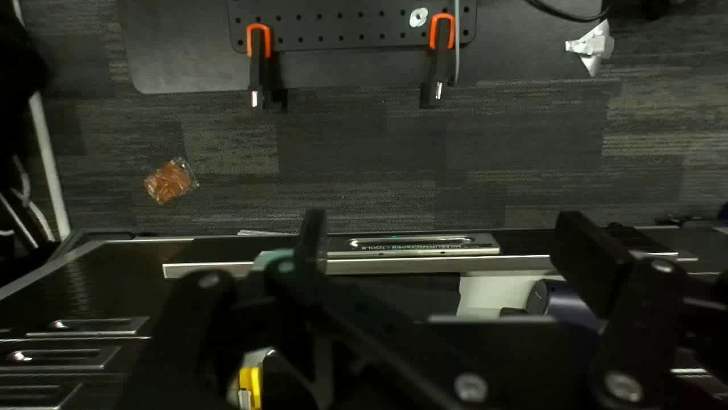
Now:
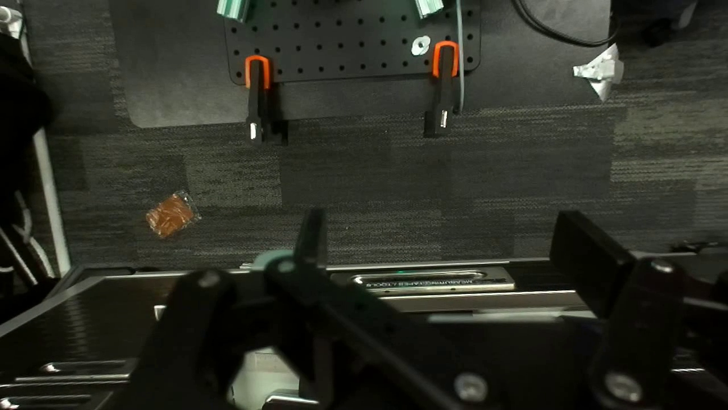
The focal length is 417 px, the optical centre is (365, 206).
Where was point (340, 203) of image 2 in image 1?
[336, 173]
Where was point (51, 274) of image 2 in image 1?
[51, 238]
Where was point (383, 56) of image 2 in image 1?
[382, 27]
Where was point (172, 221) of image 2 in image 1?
[170, 188]
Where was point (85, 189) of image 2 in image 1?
[82, 154]
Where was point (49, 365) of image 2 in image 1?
[57, 322]
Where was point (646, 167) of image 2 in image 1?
[637, 142]
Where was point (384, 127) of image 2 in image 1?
[381, 97]
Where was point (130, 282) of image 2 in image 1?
[130, 246]
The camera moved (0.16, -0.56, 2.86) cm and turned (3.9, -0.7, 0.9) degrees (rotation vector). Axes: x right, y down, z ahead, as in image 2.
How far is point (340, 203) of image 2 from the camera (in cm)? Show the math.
In image 1: (336, 173)
Lens distortion: small
Without the rotation = (336, 173) rotated by (-3.9, 0.7, -0.9) degrees = (341, 202)
Disparity in x = 341 − 340 = 1 px, too small to triangulate
Estimated depth ≈ 148.9 cm
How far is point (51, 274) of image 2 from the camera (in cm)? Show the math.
In image 1: (51, 238)
Lens distortion: small
Without the rotation = (51, 238) rotated by (-3.9, 0.7, -0.9) degrees = (57, 271)
Disparity in x = 57 − 51 = 6 px, too small to triangulate
Estimated depth ≈ 161.6 cm
